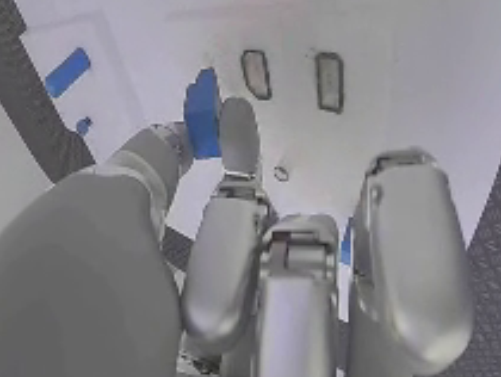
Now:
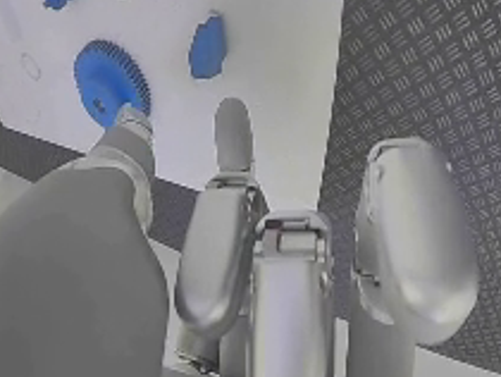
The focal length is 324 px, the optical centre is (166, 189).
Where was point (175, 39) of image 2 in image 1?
[322, 213]
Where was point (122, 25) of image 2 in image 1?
[271, 186]
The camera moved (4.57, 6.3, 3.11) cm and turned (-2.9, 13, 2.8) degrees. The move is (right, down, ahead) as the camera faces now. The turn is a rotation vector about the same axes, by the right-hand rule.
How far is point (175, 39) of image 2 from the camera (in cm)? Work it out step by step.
In image 1: (322, 213)
Lens distortion: too large to triangulate
Depth by eye ≈ 16.7 cm
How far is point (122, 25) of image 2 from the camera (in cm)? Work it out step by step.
In image 1: (271, 186)
Lens distortion: too large to triangulate
Depth by eye ≈ 18.0 cm
